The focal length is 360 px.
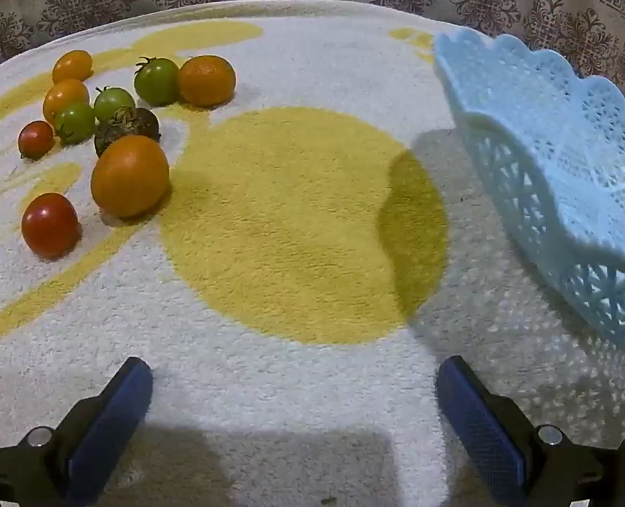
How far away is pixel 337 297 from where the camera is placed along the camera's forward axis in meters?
0.131

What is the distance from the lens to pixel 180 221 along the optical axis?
153 mm

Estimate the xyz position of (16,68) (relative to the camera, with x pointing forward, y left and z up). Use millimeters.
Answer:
(297, 383, 251)

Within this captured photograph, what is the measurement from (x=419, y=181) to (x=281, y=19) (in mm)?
315

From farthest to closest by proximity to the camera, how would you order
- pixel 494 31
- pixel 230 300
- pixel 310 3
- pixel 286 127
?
pixel 494 31, pixel 310 3, pixel 286 127, pixel 230 300

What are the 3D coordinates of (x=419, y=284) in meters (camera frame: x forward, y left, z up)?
(0.135, -0.042, -0.012)

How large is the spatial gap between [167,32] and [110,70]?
4.54 inches

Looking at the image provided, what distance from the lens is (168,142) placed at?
0.631 feet

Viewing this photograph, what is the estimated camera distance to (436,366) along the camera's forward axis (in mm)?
114

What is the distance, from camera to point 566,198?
0.162 meters

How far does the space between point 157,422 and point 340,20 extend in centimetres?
40.9

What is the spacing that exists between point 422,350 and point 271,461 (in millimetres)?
63

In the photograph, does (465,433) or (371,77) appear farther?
(371,77)

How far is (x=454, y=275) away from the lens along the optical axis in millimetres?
137

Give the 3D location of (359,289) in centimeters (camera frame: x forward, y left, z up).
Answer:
(13.4, -1.8, -1.3)

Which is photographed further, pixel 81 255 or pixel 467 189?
pixel 467 189

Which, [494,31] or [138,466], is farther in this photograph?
[494,31]

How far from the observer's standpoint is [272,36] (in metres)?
0.311

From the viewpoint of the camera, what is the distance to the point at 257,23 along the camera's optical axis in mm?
346

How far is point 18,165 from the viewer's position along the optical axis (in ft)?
0.594

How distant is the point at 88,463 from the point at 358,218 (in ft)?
0.445

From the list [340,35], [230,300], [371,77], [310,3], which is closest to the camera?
[230,300]

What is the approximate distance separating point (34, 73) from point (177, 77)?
0.812 feet
